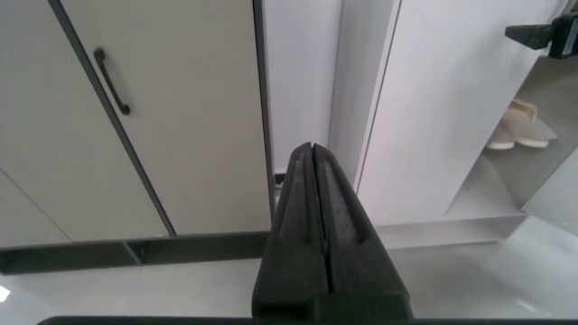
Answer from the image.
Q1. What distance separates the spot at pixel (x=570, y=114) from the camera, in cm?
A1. 64.7cm

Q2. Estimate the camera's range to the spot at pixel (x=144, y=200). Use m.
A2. 0.639m

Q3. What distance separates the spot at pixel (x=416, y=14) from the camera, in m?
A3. 0.418m

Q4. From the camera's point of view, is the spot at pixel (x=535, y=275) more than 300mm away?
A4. yes

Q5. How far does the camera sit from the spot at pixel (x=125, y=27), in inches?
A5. 16.0in

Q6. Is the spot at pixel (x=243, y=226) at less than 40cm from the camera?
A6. no

